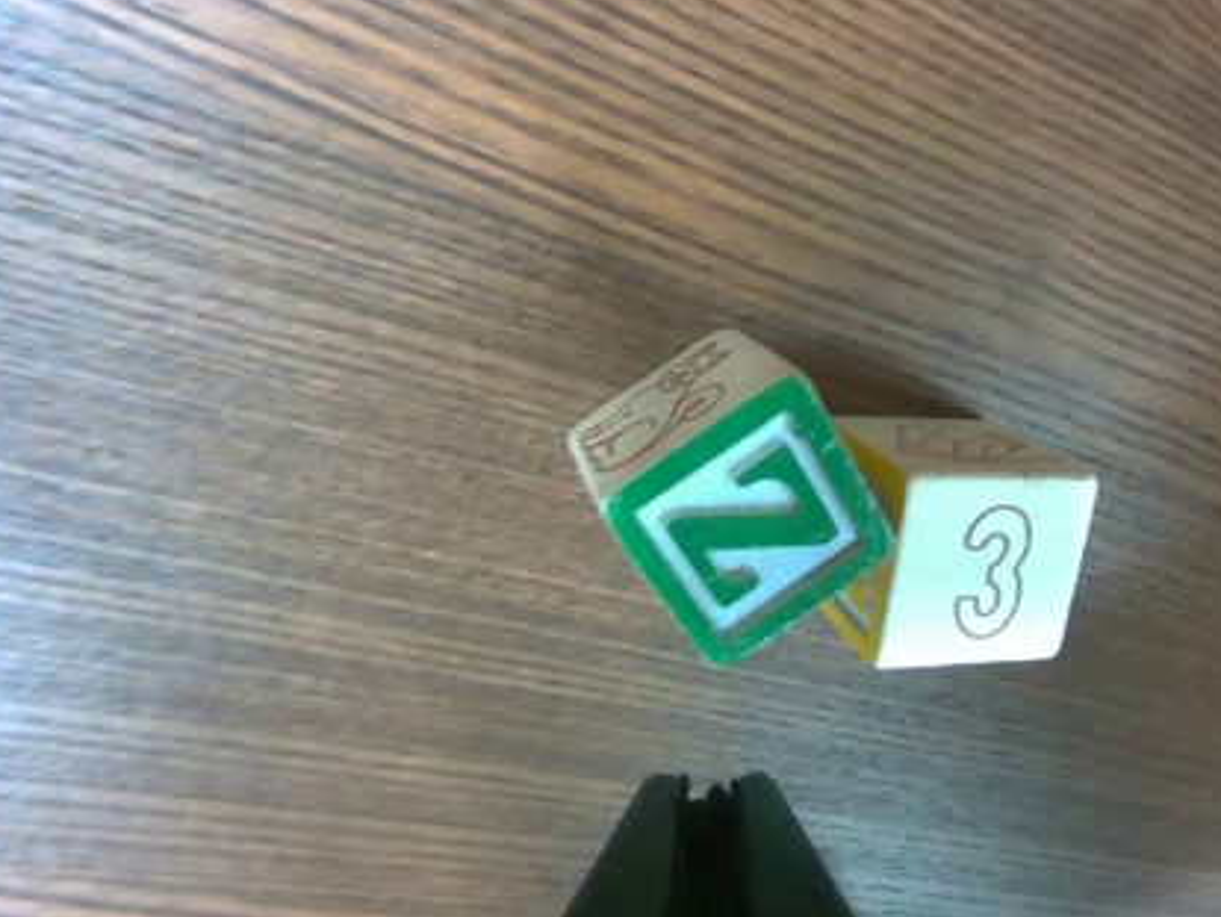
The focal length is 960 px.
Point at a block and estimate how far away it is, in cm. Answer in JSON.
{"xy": [726, 485], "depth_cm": 11.8}
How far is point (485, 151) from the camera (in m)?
0.126
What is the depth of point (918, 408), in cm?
15.5
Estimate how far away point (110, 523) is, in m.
0.129
